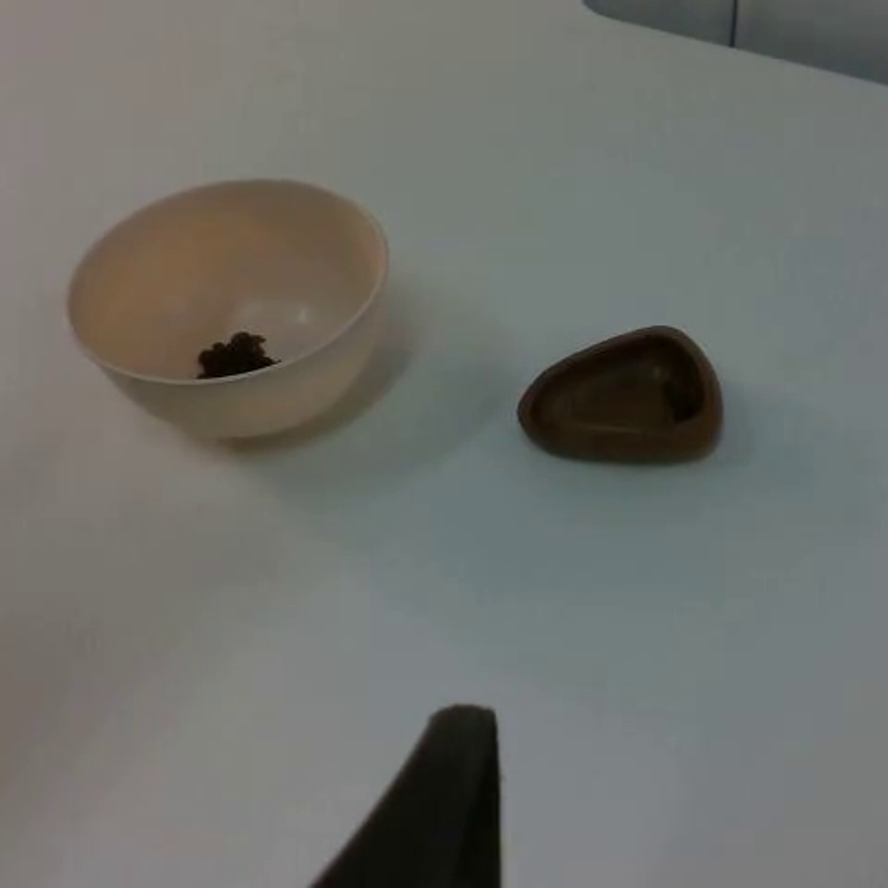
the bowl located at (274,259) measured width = 138 millimeters.
